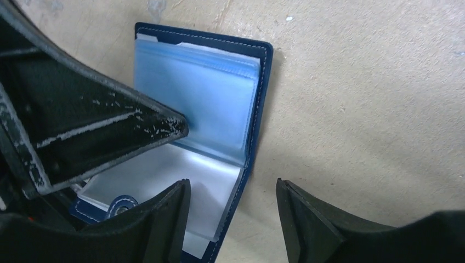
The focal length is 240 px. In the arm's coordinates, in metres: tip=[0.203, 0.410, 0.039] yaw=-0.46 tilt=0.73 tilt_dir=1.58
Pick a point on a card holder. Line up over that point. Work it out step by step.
Card holder: pixel (220, 157)
Going straight down, the gripper lands at: (242, 184)
Error right in the image ≈ -0.016 m
Error up in the image ≈ 0.018 m
Image right, in the arm's axes = (cos(yaw), sin(yaw)) = (cos(-0.46), sin(-0.46)) = (0.896, -0.444)
Image up, in the arm's axes = (-sin(yaw), cos(yaw)) = (0.444, 0.896)
Move = error right · image right + error up · image up = -0.016 · (0.896, -0.444) + 0.018 · (0.444, 0.896) = (-0.006, 0.023) m
New position = tip + move = (0.203, 0.410) + (-0.006, 0.023) = (0.197, 0.433) m
Length of the move = √((-0.006)² + 0.023²) = 0.024 m
Lined up before moving (within 0.02 m)? 0.024 ≥ 0.02, so no
